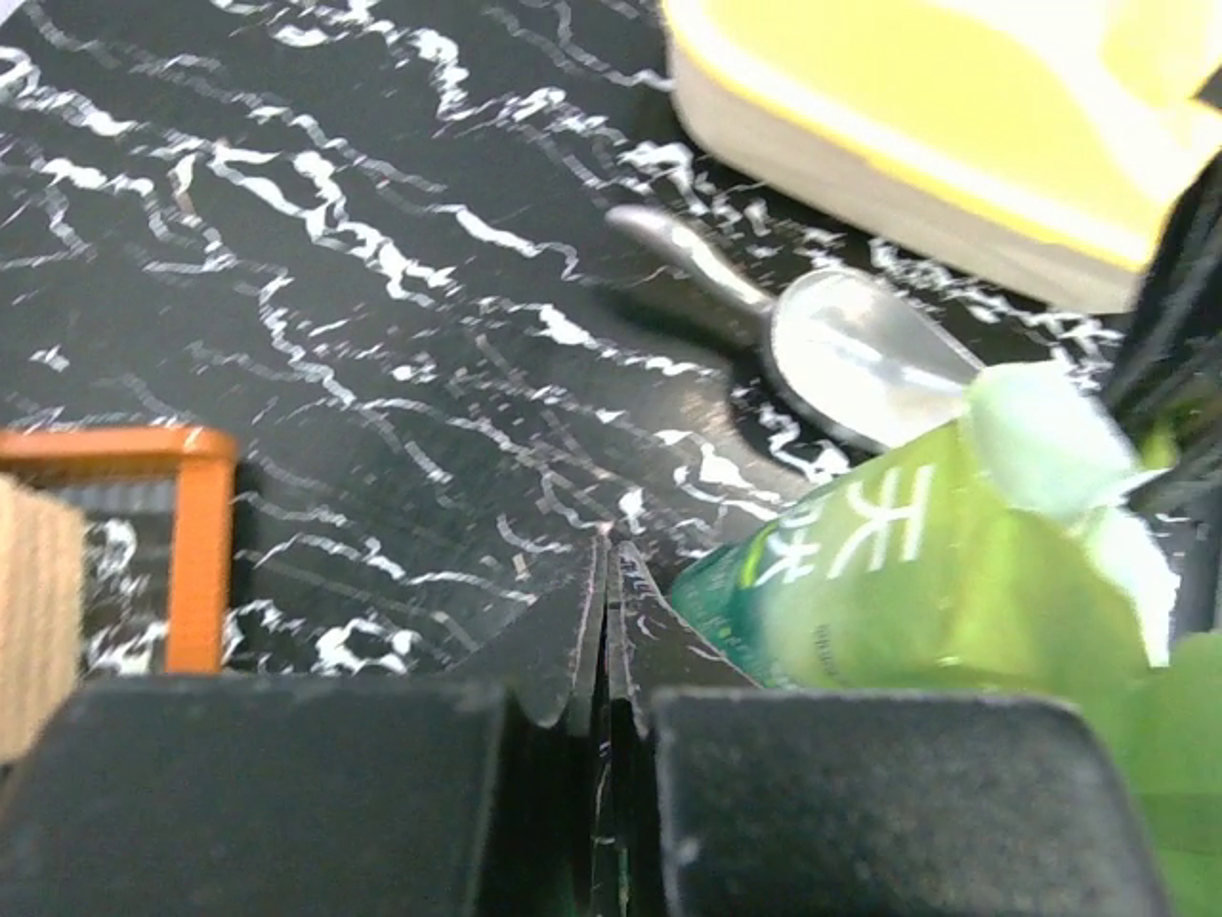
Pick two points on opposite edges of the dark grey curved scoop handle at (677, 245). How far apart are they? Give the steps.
Physical span ≈ 9.1 cm
Edge pixels: (622, 205), (770, 313)
Apparent span = √((770 − 622)² + (313 − 205)²) = 183 px
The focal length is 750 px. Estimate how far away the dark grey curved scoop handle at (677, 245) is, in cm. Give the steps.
Depth = focal length × physical span / apparent span = 750 × 9.1 / 183 = 37.3 cm
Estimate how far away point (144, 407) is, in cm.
35.0
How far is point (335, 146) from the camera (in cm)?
40.5
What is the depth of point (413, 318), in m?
0.382
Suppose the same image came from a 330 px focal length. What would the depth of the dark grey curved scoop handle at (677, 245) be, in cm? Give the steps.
Depth = focal length × physical span / apparent span = 330 × 9.1 / 183 = 16.4 cm
